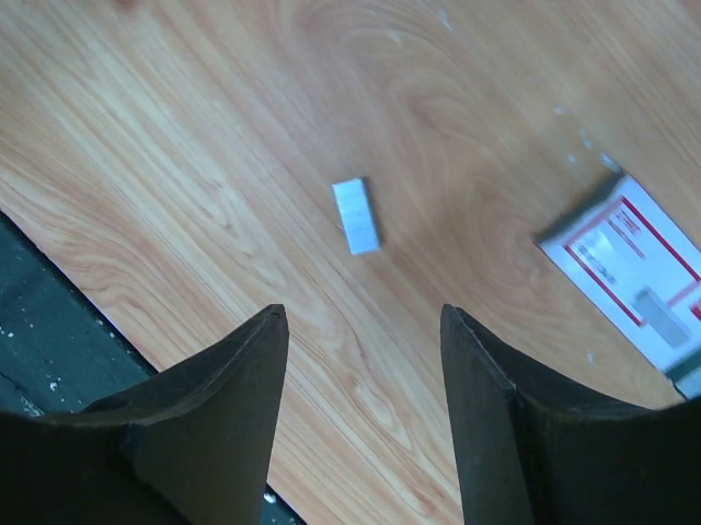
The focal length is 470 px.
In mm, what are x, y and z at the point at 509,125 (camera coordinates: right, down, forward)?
(59, -51, 171)

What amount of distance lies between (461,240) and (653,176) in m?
0.072

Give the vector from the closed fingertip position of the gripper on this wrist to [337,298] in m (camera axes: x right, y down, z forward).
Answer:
(-0.003, -0.002, 0.053)

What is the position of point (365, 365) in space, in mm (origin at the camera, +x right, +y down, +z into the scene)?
(7, 46, 209)

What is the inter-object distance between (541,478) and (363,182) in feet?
0.452

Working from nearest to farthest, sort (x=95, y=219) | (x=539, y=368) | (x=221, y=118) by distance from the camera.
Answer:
(x=539, y=368) < (x=221, y=118) < (x=95, y=219)

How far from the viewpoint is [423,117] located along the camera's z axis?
0.176 metres

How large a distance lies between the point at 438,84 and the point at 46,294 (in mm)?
204

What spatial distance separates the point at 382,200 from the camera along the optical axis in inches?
7.38

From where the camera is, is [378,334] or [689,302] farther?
[378,334]

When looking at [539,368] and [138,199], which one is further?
[138,199]

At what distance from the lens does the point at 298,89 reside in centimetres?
18.2

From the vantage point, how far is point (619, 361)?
0.615 feet

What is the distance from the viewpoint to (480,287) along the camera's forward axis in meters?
0.190

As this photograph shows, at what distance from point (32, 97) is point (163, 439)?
204mm

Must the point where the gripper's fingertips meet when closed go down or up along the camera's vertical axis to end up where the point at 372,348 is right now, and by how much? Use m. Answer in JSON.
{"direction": "down", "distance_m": 0.020}

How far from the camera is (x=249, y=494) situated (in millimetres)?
103

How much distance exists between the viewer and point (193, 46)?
18.5cm

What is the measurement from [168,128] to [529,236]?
0.153 meters

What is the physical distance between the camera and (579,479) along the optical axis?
0.176 feet

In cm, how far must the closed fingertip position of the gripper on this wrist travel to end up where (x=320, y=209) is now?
6.0

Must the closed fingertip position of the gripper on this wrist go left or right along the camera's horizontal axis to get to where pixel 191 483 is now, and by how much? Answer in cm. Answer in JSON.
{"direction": "left", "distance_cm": 2.2}

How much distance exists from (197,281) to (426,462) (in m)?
0.134

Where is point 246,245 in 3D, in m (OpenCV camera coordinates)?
(-0.044, -0.007, 0.204)

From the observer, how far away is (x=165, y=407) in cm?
7.3

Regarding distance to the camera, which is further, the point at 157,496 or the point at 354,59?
the point at 354,59

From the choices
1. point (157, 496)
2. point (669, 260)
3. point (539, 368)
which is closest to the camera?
point (157, 496)
